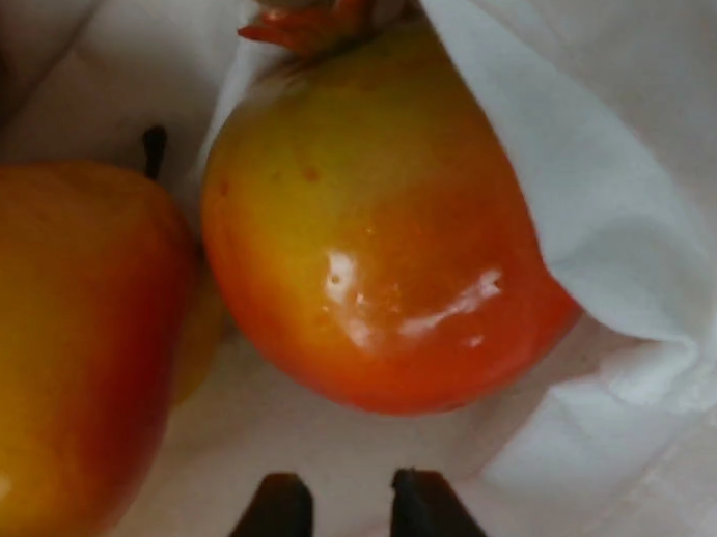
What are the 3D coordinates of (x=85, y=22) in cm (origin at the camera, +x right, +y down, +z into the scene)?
(-5.3, -4.8, 18.2)

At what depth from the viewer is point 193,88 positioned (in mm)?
183

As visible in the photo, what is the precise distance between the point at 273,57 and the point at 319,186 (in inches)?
1.26

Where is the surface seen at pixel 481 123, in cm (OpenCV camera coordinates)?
(1.8, -2.2, 14.2)

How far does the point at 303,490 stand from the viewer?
4.30 inches

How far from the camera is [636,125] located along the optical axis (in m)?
0.136

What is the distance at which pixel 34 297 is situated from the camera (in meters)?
0.140

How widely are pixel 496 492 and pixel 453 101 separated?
2.68 inches

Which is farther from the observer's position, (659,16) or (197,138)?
(197,138)

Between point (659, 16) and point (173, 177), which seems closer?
point (659, 16)

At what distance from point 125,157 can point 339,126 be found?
0.062 m

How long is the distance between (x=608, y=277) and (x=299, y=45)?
2.44 inches

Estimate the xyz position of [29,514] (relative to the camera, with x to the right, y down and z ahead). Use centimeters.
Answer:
(-4.9, 3.7, 13.7)

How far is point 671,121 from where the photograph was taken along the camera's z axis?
13.7cm

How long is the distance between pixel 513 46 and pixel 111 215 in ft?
0.236

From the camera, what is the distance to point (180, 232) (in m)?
0.171

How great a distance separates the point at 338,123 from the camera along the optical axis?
0.474 feet

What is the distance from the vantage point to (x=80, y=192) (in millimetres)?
159

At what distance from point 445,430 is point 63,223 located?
0.302 ft

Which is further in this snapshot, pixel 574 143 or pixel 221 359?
pixel 221 359

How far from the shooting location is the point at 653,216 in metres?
0.140
